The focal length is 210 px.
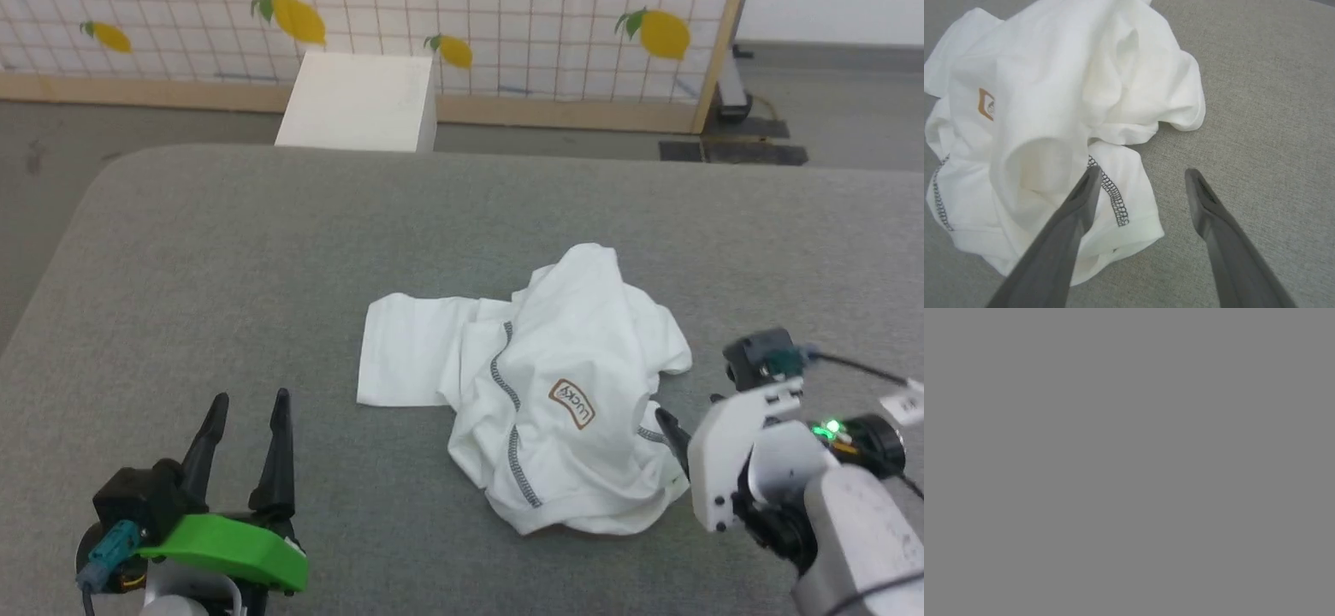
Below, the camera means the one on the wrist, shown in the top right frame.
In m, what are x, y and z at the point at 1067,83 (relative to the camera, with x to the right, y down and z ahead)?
(-0.026, -0.030, 0.091)

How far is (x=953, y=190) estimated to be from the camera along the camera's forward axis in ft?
0.45

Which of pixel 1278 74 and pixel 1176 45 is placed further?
pixel 1278 74

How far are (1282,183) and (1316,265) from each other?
0.198 feet

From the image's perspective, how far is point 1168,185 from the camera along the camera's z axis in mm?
166

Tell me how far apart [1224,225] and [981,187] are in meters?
0.14

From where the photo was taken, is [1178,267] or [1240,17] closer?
[1178,267]

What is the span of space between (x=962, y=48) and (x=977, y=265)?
220 millimetres

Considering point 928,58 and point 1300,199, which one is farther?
point 928,58

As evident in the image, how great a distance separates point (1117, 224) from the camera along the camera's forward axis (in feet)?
0.43

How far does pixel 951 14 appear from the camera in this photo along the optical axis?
27.3 cm

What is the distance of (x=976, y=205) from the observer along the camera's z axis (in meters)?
0.14

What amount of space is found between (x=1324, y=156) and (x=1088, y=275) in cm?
20.6

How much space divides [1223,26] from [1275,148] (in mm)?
153

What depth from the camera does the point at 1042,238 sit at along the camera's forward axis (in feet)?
0.22

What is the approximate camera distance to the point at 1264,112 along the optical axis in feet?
0.60

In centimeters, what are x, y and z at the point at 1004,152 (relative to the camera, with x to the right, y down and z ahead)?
(-4.9, 0.0, 8.4)

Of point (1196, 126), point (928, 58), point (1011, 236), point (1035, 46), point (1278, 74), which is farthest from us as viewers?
point (928, 58)

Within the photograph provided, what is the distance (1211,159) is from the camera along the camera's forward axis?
0.17 metres

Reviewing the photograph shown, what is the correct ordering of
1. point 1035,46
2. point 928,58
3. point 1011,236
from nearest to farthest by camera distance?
point 1035,46 < point 1011,236 < point 928,58

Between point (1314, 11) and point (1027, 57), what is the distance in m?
0.35

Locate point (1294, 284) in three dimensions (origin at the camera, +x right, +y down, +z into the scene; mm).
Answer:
(114, 90, 139)

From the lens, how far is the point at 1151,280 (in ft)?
0.48
